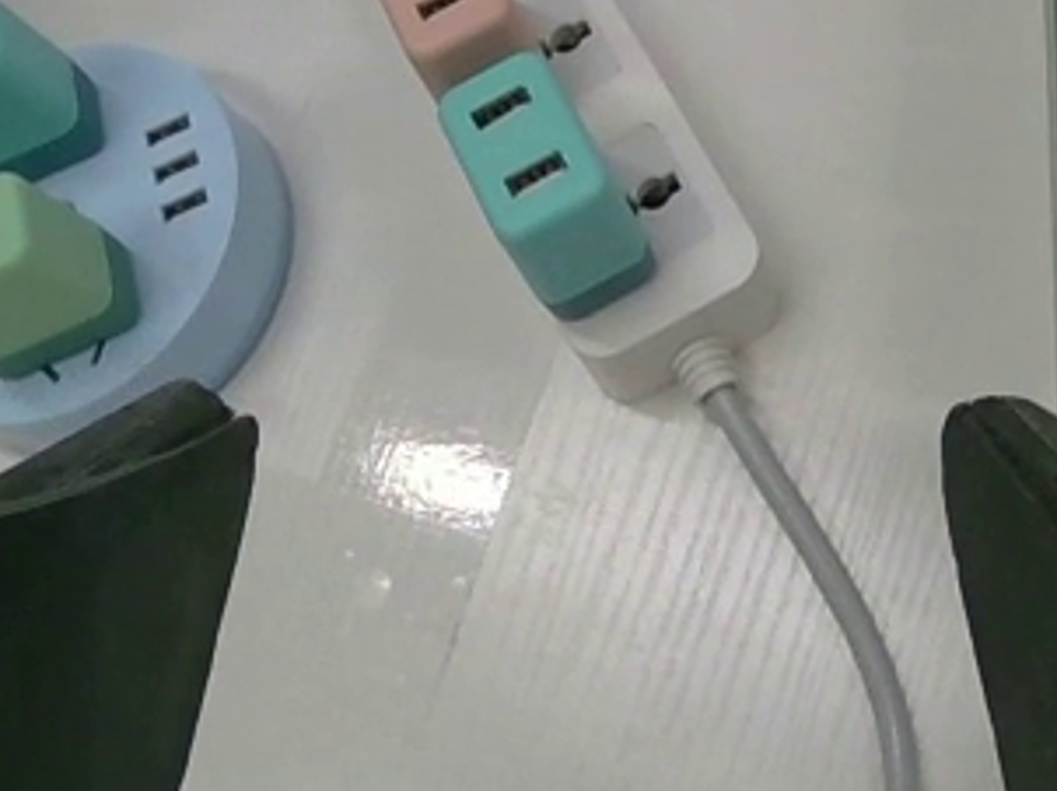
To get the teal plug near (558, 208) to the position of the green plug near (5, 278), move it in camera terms 12.2 centimeters to the left, 1.4 centimeters down and 3.3 centimeters forward.
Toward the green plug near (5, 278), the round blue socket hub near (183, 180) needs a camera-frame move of 2.3 centimeters to the left, 2.4 centimeters down and 5.0 centimeters back.
